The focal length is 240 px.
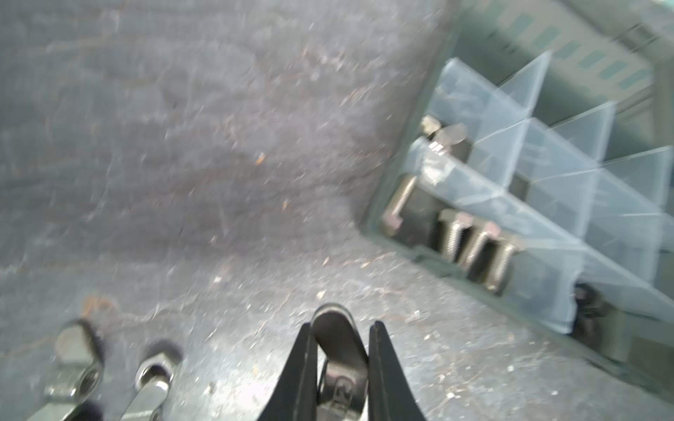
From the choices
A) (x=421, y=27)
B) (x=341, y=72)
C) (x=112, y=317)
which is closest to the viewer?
(x=112, y=317)

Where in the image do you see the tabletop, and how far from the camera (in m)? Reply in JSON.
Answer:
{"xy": [218, 145], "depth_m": 0.184}

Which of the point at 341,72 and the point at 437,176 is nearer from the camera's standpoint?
the point at 437,176

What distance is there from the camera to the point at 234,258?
17.6 centimetres

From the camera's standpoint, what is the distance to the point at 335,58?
216 mm

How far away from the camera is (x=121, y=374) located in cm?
15.2

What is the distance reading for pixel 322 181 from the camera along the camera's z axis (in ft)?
0.651

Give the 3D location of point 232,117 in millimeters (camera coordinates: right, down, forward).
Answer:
(-88, -65, 190)

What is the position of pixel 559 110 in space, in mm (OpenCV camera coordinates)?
(213, -85, 231)

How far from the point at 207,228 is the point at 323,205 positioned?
3.52 inches

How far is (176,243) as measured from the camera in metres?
0.169

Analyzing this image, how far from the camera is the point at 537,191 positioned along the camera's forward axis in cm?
22.9

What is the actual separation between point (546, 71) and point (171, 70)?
0.315 metres

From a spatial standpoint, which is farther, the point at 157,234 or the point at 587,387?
the point at 587,387

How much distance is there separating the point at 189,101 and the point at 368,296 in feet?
0.670

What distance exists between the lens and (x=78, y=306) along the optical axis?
0.153 metres

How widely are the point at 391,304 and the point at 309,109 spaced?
17.0 centimetres

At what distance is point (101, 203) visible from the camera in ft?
0.535
